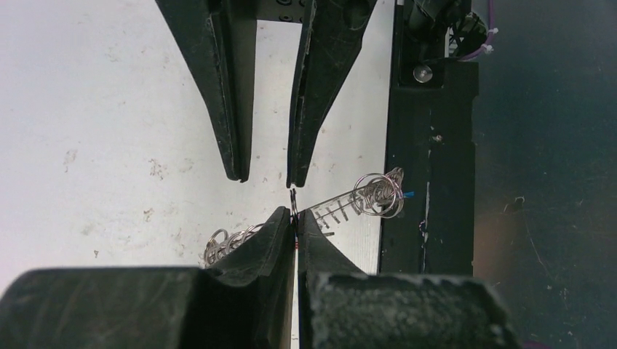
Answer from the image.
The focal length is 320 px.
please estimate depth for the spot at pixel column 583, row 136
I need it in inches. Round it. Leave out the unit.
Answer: 19
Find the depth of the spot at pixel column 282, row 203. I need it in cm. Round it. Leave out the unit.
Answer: 47
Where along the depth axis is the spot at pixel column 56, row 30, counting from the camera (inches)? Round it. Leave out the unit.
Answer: 21
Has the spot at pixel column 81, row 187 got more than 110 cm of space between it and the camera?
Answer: No.
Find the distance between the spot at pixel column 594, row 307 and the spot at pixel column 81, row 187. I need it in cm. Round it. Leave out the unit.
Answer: 78
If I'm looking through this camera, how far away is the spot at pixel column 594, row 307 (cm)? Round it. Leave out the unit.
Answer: 44
